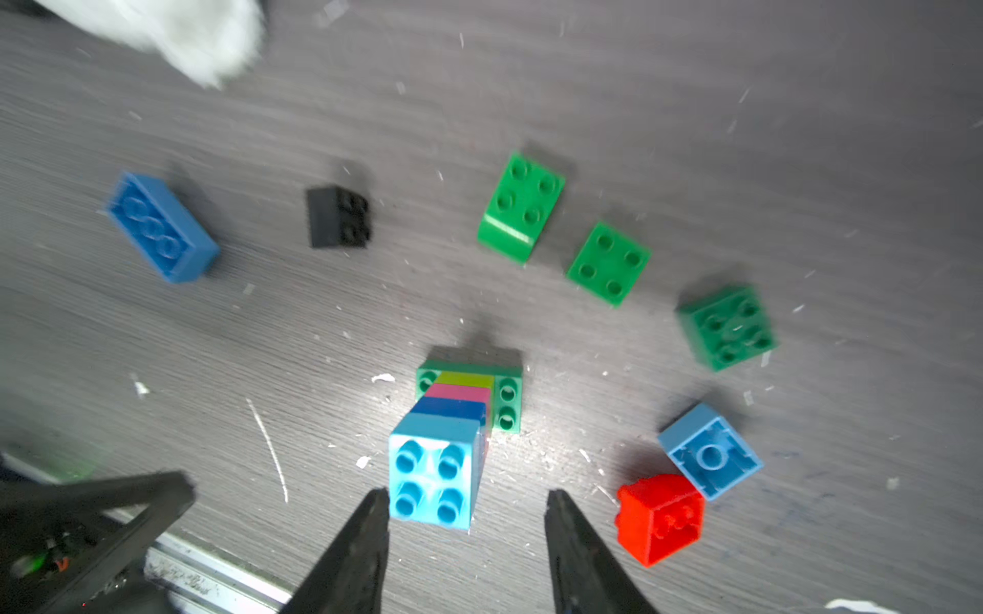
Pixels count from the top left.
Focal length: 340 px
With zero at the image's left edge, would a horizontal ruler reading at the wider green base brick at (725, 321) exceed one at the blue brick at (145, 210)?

yes

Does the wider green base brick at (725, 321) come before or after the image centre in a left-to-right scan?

after

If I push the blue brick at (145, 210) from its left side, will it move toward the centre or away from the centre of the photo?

toward the centre

